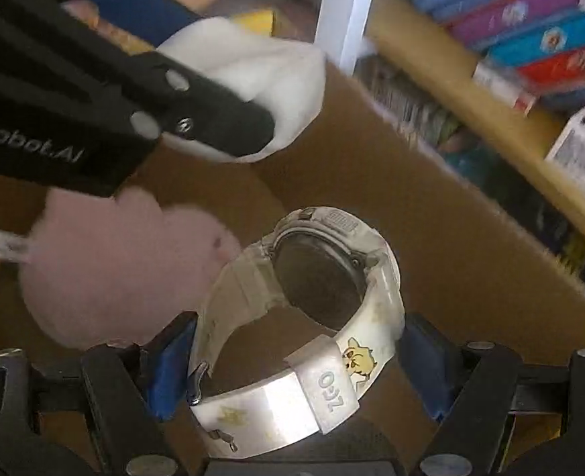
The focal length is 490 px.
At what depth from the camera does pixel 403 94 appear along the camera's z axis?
0.450 metres

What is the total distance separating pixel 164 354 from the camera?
10.9 centimetres

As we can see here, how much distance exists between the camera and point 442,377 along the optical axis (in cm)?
9.9

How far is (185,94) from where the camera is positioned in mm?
117

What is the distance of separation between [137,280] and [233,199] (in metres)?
0.119

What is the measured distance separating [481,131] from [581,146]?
3.18 inches

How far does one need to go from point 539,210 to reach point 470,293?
0.262 meters

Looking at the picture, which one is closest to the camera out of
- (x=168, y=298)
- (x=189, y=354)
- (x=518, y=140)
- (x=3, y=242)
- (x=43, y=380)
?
(x=43, y=380)

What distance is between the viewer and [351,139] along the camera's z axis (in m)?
0.230

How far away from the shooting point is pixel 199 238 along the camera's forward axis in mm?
231

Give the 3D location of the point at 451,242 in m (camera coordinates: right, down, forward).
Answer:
(0.067, 0.002, 0.204)

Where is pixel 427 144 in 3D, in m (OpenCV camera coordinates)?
(0.125, -0.086, 0.445)

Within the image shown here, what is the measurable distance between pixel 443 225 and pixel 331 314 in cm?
8.2

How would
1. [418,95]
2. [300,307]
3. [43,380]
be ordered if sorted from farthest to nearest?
[418,95], [300,307], [43,380]

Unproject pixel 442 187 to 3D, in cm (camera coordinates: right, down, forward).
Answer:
(6.1, -2.0, 19.7)

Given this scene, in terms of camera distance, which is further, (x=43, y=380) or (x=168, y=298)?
(x=168, y=298)

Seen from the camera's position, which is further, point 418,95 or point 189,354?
point 418,95

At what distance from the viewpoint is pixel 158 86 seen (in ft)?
0.353

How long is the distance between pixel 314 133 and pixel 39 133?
186 millimetres

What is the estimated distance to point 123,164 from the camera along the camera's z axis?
95mm

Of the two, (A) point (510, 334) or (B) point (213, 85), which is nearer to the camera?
(B) point (213, 85)

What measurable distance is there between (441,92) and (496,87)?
0.147 feet

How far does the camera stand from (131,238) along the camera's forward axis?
210mm
